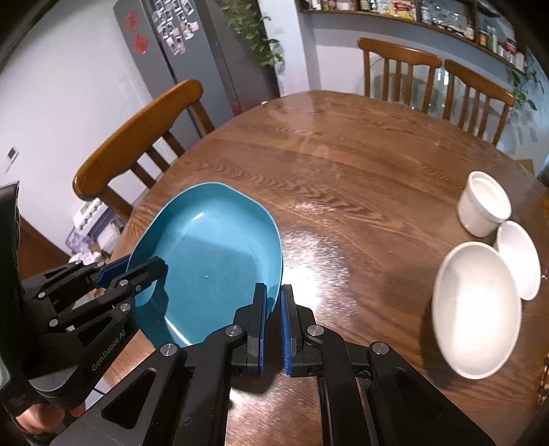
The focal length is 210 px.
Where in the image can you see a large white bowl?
(477,309)

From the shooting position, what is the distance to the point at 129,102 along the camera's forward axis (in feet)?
3.516

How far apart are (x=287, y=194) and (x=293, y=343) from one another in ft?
0.770

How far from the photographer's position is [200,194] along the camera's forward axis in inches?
6.56

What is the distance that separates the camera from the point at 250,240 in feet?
0.506

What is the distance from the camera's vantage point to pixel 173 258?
16.4 centimetres

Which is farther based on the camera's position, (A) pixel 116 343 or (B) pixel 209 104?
(B) pixel 209 104

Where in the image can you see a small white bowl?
[518, 257]

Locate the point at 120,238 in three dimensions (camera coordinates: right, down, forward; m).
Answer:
(-0.275, 0.007, 0.317)

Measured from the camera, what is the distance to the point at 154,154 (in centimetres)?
44.9

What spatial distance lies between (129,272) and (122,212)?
326 millimetres

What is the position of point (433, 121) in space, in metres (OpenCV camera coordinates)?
(0.376, -0.264, 0.333)

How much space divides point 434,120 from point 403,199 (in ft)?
1.054

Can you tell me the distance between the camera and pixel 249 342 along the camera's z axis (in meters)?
0.074

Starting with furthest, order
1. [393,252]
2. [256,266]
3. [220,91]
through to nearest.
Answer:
1. [220,91]
2. [393,252]
3. [256,266]

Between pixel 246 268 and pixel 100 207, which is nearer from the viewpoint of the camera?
pixel 246 268

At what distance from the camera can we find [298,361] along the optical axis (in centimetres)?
6.6

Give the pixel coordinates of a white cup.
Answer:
[483,206]

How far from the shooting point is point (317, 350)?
72 mm

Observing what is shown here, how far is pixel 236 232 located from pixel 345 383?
0.423 ft
